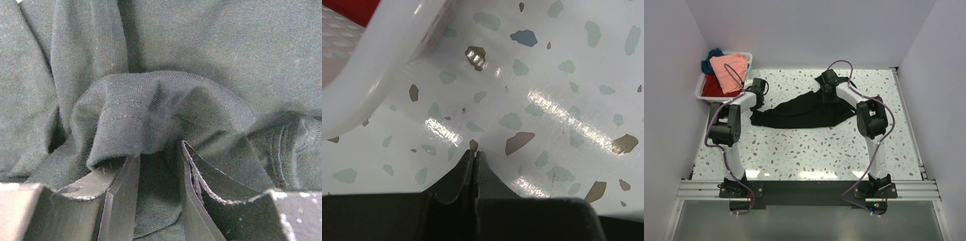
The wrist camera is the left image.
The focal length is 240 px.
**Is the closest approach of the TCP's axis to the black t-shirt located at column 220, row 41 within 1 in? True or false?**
False.

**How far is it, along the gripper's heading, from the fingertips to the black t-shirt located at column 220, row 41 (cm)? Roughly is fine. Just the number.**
4

